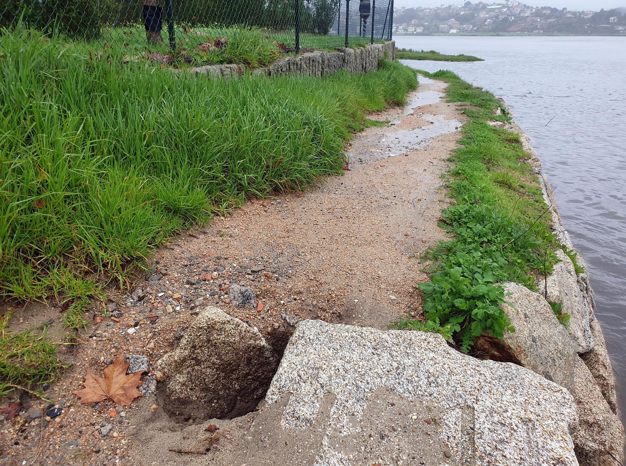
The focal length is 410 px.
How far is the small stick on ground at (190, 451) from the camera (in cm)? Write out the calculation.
Endpoints: (168, 449), (206, 452)
Real size: about 15.5 cm
Size in pixels = sqrt((206 - 168)^2 + (452 - 449)^2) = 38 px
Depth = focal length * real size / size in pixels = 410 * 15.5 / 38 = 167.2 cm
